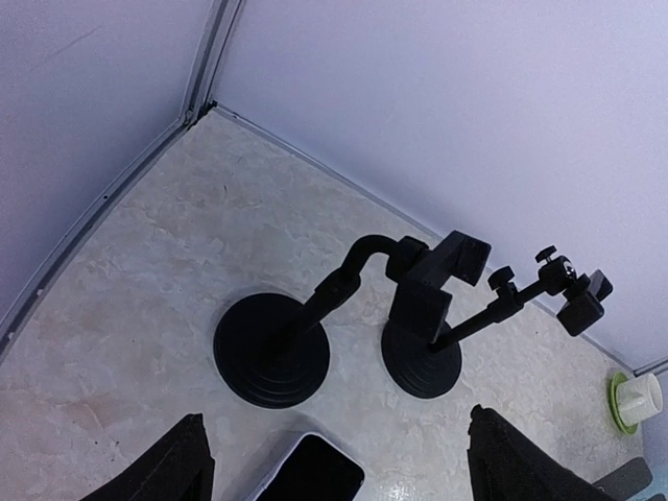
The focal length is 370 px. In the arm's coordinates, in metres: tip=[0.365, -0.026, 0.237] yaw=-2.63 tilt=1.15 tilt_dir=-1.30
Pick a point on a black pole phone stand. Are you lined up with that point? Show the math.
Black pole phone stand: pixel (269, 341)
Where the gripper would land if lowered straight down: (208, 460)
Error right in the image ≈ 0.040 m
Error up in the image ≈ 0.110 m
Image right, in the arm's axes = (cos(yaw), sin(yaw)) = (cos(-2.63), sin(-2.63)) = (-0.872, -0.490)
Image up, in the arm's axes = (-sin(yaw), cos(yaw)) = (0.490, -0.872)
Move = error right × image right + error up × image up = 0.040 × (-0.872, -0.490) + 0.110 × (0.490, -0.872) = (0.019, -0.116) m
Target = tip + move = (0.365, -0.026) + (0.019, -0.116) = (0.384, -0.142) m
Distance to move = √(0.019² + (-0.116)²) = 0.118 m
Lined up (within 0.02 m)? 0.118 ≥ 0.02, so no
